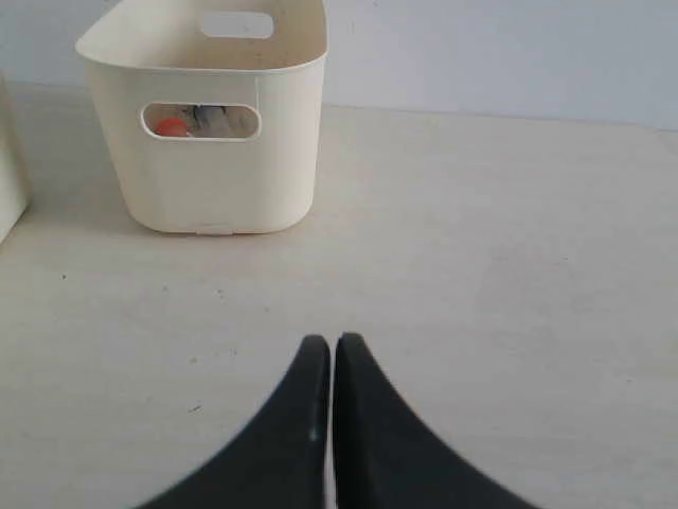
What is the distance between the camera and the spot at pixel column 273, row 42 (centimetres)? 56.5 cm
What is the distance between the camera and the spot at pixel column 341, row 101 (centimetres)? 65.4 cm
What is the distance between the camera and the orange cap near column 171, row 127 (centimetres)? 54.7 cm
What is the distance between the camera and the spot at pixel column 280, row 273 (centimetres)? 39.7 cm
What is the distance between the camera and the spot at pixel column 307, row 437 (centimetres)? 7.5 cm
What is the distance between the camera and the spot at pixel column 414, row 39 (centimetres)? 59.6 cm
